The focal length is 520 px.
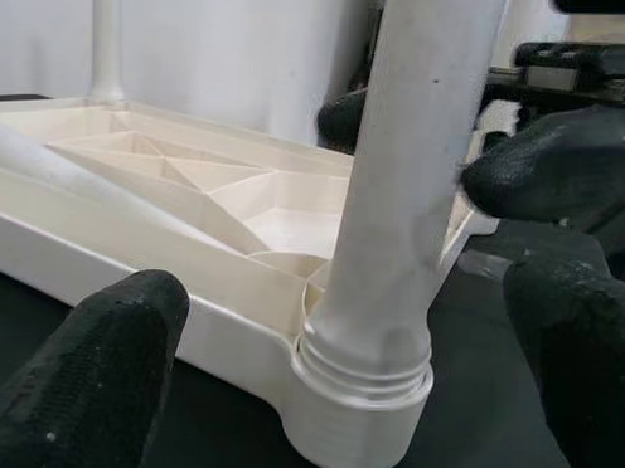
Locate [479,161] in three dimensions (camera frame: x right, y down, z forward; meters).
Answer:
(0.043, -0.019, 0.133)

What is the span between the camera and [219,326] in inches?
8.39

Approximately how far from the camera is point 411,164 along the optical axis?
0.159m

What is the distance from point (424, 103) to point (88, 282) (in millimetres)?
160

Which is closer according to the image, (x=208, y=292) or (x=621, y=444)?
(x=621, y=444)

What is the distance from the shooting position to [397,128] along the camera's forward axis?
157mm

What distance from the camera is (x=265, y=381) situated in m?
0.214

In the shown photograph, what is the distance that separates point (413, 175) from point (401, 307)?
4.7 centimetres

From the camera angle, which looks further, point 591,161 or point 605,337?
point 591,161

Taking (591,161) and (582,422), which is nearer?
(582,422)

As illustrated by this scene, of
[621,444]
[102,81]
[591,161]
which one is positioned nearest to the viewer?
[621,444]

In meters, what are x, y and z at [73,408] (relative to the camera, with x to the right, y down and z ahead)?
(-0.029, 0.021, 0.062)

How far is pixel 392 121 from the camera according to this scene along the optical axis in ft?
0.515

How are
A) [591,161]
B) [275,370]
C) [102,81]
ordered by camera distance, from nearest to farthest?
[591,161] → [275,370] → [102,81]

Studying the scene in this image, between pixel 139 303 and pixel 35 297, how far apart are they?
0.214 meters

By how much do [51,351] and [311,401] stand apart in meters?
0.134

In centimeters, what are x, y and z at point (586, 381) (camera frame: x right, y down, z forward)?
(4.0, 2.1, 7.4)

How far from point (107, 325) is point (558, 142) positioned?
117mm

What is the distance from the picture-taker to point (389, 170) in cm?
16.1

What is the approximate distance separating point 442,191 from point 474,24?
0.050 m

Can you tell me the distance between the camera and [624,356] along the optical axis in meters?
0.067

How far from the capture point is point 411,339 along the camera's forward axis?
7.22 inches

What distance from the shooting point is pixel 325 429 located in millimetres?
189
